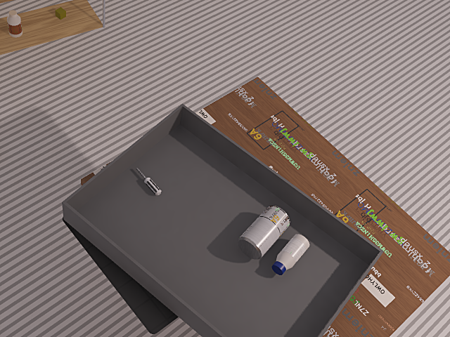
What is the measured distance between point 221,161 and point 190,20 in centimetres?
136.7

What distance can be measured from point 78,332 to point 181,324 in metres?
0.32

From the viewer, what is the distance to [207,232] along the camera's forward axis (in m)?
1.43

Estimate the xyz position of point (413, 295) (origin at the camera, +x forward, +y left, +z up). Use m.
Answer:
(1.425, -0.436, -0.293)

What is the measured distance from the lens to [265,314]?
133.5cm

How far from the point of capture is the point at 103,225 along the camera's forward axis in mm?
1392

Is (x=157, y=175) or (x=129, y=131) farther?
(x=129, y=131)

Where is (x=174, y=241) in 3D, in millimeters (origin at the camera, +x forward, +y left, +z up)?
(1398, 116, -167)

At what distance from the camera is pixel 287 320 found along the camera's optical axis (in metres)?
1.34

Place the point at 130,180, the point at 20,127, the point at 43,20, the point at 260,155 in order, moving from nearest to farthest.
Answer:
the point at 130,180 < the point at 260,155 < the point at 20,127 < the point at 43,20

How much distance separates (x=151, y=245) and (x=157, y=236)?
25mm

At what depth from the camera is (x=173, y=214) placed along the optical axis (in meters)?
1.44

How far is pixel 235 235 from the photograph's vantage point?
1.43 metres

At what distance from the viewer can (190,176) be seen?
1.51 metres

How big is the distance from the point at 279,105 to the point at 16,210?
3.244 ft

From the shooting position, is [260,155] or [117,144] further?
[117,144]

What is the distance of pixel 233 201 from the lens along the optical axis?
1485 mm
